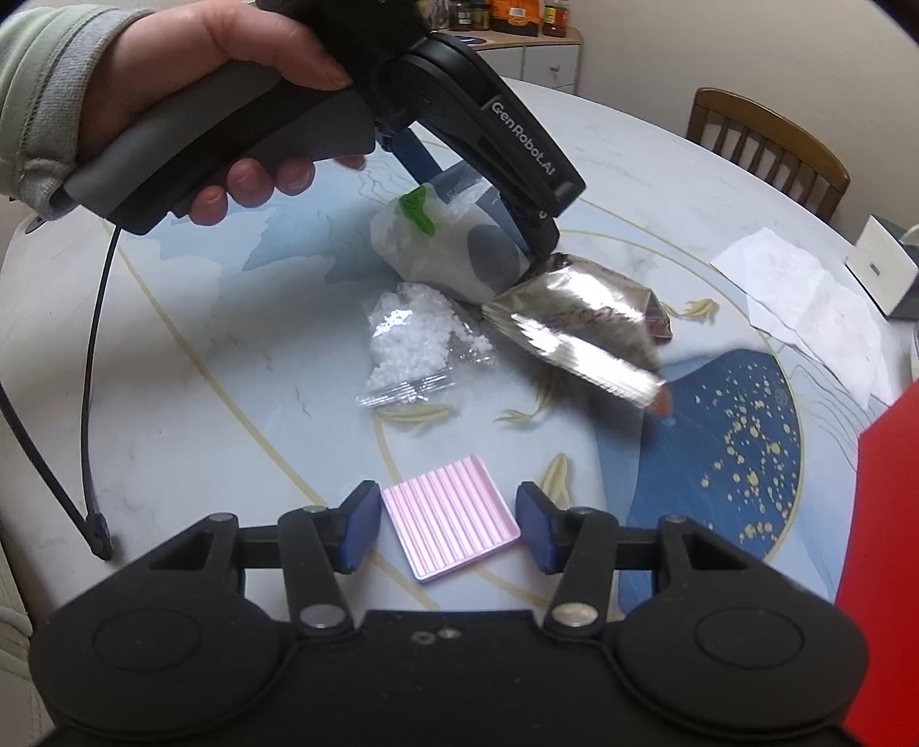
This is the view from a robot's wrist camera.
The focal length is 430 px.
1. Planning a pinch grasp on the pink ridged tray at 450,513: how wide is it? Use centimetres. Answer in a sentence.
From the image, the width of the pink ridged tray at 450,513 is estimated at 4.1 centimetres.
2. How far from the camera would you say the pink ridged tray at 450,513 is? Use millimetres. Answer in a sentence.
Measured from the camera, the pink ridged tray at 450,513 is 152 millimetres away.
